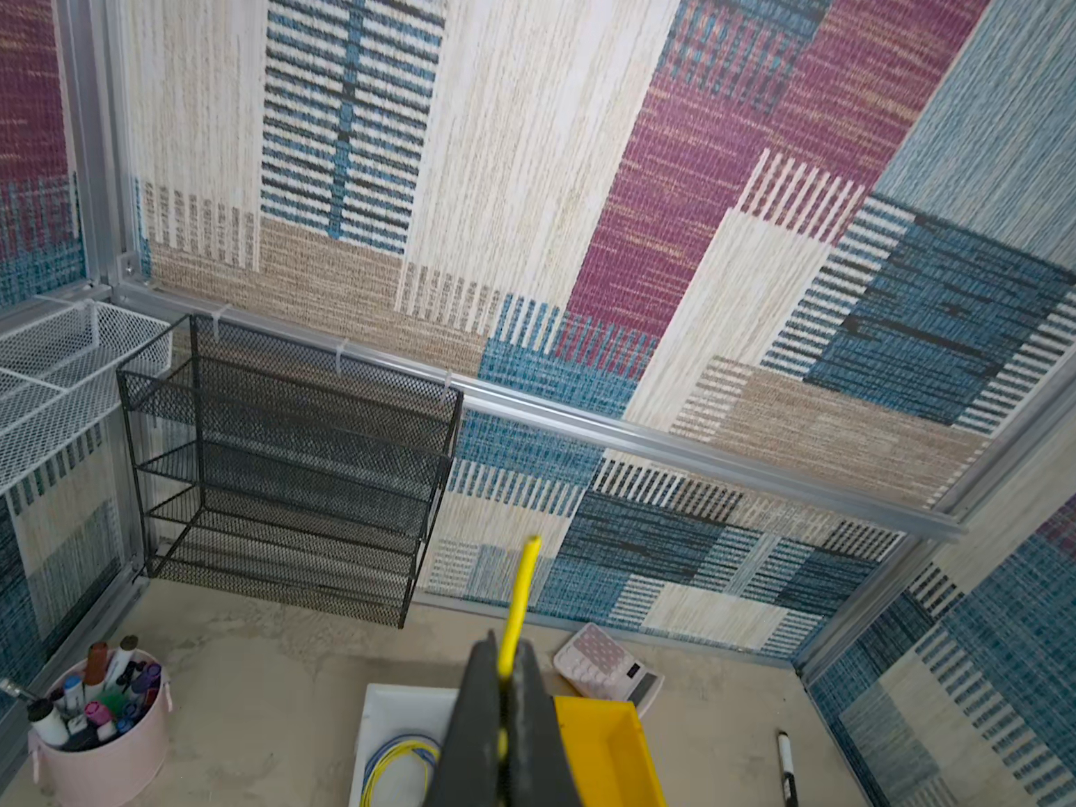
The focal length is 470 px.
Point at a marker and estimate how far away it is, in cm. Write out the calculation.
Position in the image: (49, 725)
Opposite edges: (33, 701), (62, 745)
Apparent size = √((62 - 33)² + (745 - 701)²) = 53 px
Physical size ≈ 4.8 cm
Distance from the camera = focal length · physical size / apparent size = 470 · 4.8 / 53 = 42.6 cm
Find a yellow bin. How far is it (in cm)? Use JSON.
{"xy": [614, 775], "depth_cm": 63.8}
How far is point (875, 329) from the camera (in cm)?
59.3
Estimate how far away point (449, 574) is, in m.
0.795
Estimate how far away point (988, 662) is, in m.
0.666
